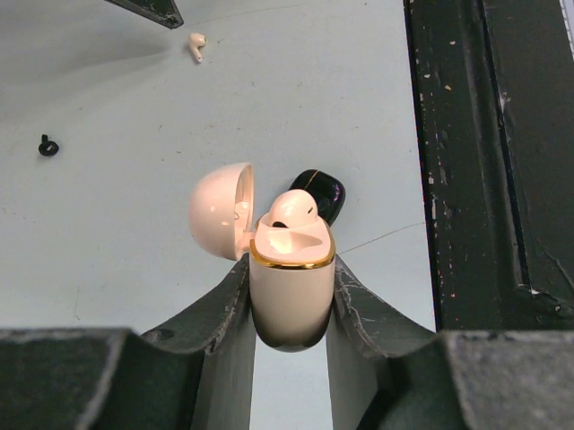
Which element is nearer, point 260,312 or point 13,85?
point 260,312

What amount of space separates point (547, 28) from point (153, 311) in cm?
40.5

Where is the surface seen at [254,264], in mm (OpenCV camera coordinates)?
(-8, 13, 99)

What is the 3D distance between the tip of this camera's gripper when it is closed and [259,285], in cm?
5.3

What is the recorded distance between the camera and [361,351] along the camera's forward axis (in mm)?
63

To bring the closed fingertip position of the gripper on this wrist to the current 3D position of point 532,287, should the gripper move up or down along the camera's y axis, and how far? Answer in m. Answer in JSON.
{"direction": "down", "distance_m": 0.031}

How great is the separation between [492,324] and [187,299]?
23.5cm

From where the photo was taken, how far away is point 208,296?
10.2 centimetres

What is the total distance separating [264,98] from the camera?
366 mm

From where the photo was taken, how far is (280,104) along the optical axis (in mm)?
359

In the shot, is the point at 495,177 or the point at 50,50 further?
the point at 50,50

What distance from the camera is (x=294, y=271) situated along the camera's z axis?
9.2 cm

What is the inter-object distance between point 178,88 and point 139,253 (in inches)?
6.72

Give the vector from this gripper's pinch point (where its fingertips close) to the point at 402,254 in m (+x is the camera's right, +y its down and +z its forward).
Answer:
(0.085, 0.011, 0.143)

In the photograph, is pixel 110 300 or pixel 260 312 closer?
pixel 260 312

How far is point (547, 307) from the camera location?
25.3 centimetres

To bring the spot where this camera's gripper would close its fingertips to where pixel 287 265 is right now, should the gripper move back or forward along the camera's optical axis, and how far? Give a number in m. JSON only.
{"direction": "back", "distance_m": 0.057}

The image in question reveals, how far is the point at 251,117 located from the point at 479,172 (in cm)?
20.3

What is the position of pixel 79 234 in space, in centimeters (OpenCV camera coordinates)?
(-20.0, 1.9, 37.5)

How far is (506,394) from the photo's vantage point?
0.029 meters

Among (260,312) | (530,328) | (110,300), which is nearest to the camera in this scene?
(260,312)

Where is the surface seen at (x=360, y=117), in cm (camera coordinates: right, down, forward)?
(6.4, -8.5, 33.4)

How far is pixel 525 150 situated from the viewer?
0.285 meters

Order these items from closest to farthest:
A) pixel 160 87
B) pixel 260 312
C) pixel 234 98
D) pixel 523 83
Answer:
pixel 260 312, pixel 523 83, pixel 234 98, pixel 160 87

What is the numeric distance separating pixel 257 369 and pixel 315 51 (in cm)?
28.8

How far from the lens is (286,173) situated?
337 mm

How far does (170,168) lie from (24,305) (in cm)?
18.8
